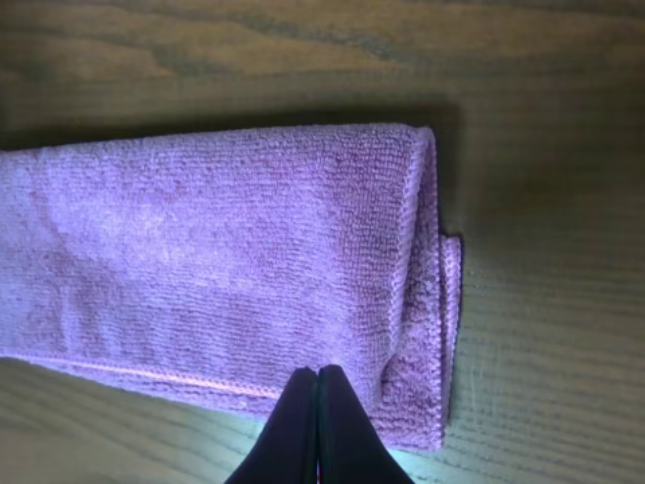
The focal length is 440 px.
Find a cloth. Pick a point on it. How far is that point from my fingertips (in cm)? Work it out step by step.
Where the fingertips would meet: at (310, 400), depth ≈ 9.5 cm
Cloth: at (183, 264), depth ≈ 16.7 cm
Ahead = object depth - fingertip depth = 16.7 - 9.5 = 7.2 cm
Right of the fingertips ≈ -4.9 cm
Down from the fingertips ≈ -2.6 cm
Total distance = √(ahead² + right² + down²) = √(7.2² + (-4.9)² + (-2.6)²) = 9.1 cm
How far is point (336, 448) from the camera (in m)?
0.061
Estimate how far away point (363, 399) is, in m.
0.145
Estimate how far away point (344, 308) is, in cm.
14.1
